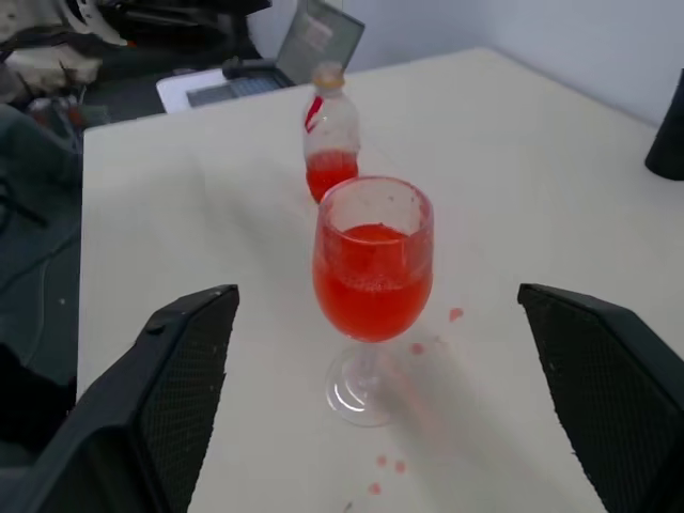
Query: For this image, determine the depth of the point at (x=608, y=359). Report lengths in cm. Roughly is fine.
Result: Approximately 7 centimeters.
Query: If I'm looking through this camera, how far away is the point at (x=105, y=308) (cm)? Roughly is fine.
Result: Approximately 40 centimeters.
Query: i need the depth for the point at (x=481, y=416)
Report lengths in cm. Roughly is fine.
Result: Approximately 32 centimeters.
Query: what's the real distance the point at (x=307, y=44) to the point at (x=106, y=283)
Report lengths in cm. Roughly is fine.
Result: Approximately 81 centimeters.
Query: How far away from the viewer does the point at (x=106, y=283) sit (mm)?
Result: Approximately 422 millimeters.
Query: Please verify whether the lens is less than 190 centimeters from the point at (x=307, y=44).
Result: Yes.
